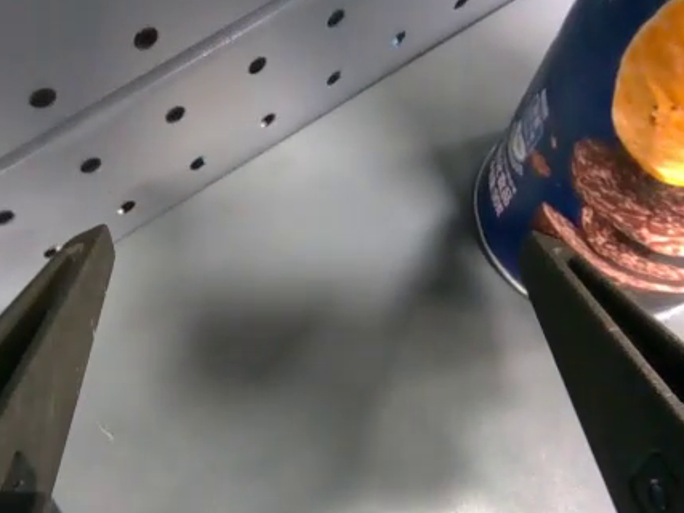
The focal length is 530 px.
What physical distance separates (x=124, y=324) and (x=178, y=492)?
0.05 meters

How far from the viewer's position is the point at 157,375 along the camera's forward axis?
0.507 ft

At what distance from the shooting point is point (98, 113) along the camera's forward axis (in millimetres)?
122

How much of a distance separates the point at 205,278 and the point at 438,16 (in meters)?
0.12

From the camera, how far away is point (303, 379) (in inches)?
6.05

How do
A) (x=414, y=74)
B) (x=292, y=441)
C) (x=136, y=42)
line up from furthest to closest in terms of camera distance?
1. (x=414, y=74)
2. (x=292, y=441)
3. (x=136, y=42)

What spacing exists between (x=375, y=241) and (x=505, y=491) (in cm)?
7.9

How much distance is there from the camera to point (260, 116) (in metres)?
0.16

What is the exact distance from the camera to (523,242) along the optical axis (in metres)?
0.13

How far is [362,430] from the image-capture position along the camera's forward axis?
14.8 centimetres

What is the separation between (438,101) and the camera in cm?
18.3

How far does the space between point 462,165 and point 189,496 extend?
5.11 inches

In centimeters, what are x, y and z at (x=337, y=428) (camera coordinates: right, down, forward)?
(-0.2, 4.9, 14.9)

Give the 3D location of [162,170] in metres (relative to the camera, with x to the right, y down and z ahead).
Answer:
(-0.055, -0.026, 0.154)

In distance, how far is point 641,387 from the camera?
89 millimetres

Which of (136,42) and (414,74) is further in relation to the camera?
(414,74)

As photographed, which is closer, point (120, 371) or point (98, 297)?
point (98, 297)
